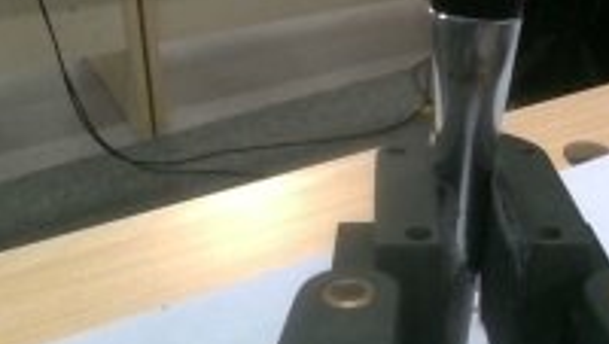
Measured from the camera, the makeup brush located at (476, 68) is 8 cm away.
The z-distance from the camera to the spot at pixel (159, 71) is 154 cm.
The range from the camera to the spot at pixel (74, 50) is 140 cm.
